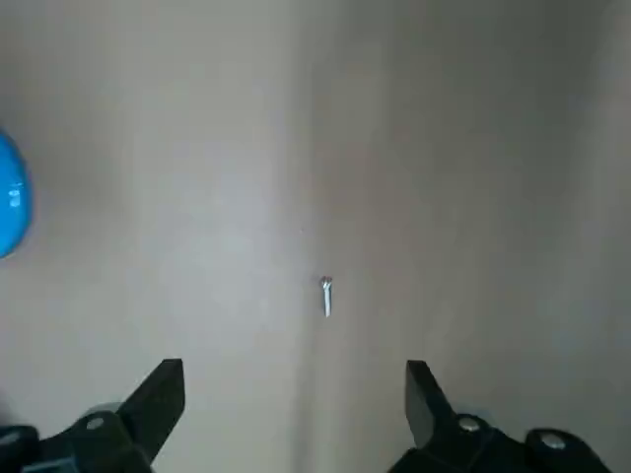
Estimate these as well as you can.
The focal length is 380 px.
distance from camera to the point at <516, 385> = 349mm.
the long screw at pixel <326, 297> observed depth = 330mm.
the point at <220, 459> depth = 385mm.
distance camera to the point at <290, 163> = 301mm.
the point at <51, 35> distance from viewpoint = 282mm.
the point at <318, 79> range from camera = 283mm.
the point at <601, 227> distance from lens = 306mm.
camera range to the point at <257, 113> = 292mm.
